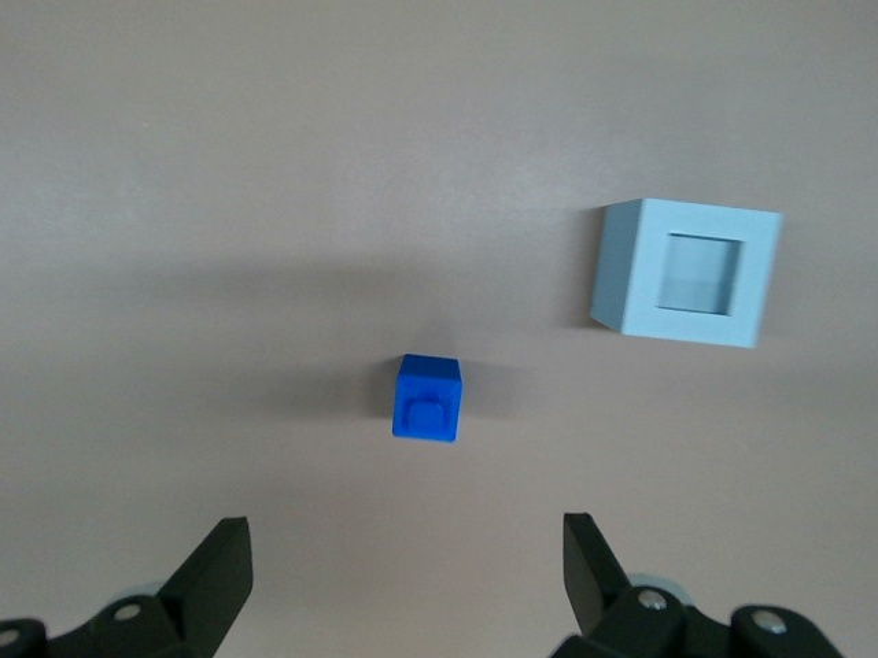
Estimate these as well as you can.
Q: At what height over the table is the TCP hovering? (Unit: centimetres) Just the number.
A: 28.6
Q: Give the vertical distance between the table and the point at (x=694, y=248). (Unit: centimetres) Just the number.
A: 7.4
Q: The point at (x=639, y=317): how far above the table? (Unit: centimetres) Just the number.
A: 8.0
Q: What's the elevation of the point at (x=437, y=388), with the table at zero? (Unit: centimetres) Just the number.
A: 7.0
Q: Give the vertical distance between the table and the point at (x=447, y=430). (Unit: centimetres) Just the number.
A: 7.7
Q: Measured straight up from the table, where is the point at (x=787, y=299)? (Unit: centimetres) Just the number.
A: 0.0
